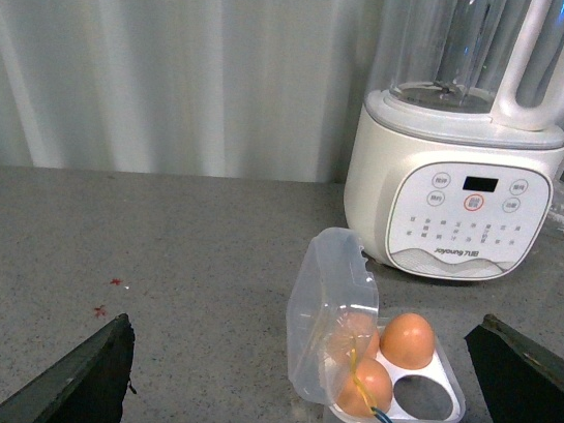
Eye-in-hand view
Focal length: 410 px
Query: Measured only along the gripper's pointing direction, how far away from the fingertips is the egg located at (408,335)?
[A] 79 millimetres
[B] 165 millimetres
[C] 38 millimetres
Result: B
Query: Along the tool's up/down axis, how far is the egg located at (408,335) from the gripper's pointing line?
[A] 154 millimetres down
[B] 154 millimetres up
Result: A
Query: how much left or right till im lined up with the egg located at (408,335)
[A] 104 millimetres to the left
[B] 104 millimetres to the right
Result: B
